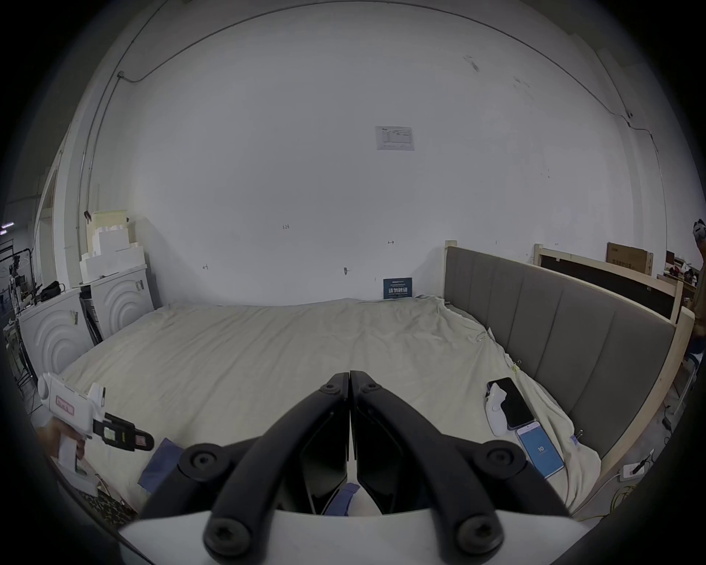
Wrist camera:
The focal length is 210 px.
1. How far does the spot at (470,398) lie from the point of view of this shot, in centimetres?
42.4cm
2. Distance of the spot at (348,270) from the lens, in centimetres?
123.6cm
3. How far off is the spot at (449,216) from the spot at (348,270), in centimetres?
70.1cm
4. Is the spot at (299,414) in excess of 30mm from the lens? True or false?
True
